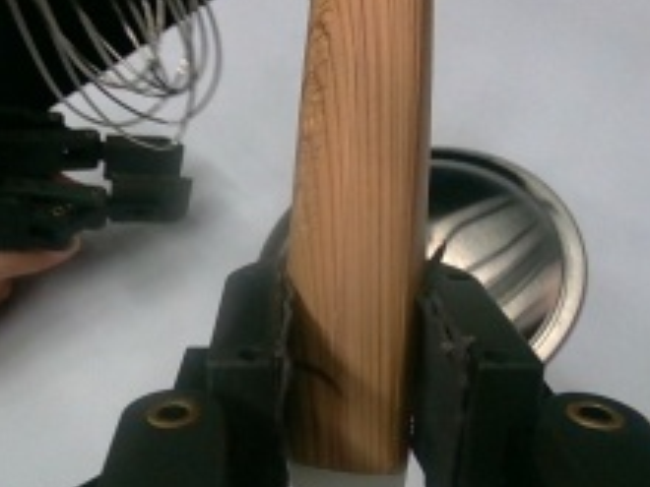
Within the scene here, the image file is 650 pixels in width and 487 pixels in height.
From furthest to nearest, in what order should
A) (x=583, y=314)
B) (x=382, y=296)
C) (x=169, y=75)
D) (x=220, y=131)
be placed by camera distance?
(x=169, y=75) → (x=220, y=131) → (x=583, y=314) → (x=382, y=296)

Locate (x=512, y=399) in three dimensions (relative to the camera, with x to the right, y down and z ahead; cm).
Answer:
(2.1, 1.8, 7.4)

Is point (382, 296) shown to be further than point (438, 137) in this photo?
No

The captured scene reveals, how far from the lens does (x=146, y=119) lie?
1.379 ft

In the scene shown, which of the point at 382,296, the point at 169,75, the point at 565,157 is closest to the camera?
the point at 382,296

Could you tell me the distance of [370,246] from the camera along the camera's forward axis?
0.308 feet

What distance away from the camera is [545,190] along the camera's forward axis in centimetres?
30.4

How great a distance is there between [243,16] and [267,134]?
0.133 meters

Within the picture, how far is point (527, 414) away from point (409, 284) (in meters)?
0.027

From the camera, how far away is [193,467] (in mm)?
62

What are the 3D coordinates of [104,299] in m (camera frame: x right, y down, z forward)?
(-0.117, 0.030, 0.333)

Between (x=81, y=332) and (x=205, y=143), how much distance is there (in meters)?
0.138

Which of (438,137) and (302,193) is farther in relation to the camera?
(438,137)

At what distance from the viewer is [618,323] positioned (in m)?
0.260

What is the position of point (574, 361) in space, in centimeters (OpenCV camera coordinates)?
(9.7, 4.6, 25.4)

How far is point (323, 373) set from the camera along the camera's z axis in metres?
0.092

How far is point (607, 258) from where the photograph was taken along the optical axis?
0.917ft

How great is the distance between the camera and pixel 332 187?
0.095m

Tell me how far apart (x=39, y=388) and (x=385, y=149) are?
27.5 cm

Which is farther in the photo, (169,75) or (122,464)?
(169,75)

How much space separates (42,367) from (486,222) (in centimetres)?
22.9

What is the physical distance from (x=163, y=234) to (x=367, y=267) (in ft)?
0.905

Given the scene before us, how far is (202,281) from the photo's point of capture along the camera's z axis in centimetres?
32.5
